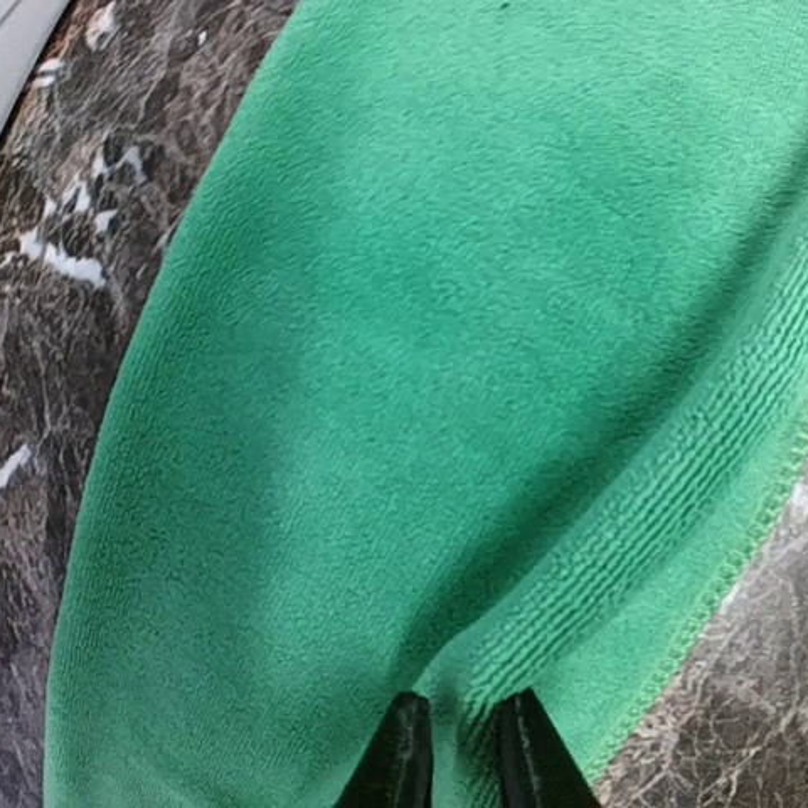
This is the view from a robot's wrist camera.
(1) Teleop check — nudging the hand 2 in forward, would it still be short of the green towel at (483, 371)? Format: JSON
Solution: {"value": false}
